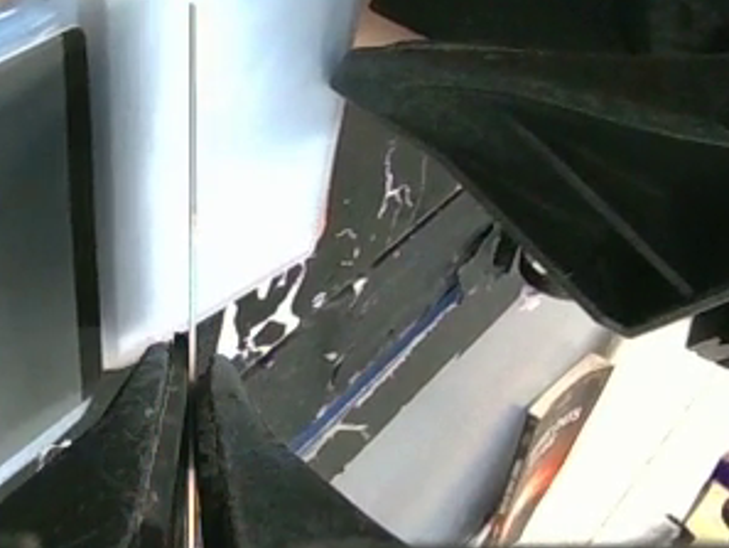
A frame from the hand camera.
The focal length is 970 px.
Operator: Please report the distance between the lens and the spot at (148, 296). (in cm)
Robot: 19.7 cm
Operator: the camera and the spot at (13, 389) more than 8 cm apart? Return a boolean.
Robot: true
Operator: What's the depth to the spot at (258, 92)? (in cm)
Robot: 18.5 cm
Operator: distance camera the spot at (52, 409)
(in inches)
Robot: 7.6 in
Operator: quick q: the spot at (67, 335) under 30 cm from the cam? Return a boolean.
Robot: true
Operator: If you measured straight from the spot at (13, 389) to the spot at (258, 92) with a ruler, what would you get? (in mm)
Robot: 74 mm
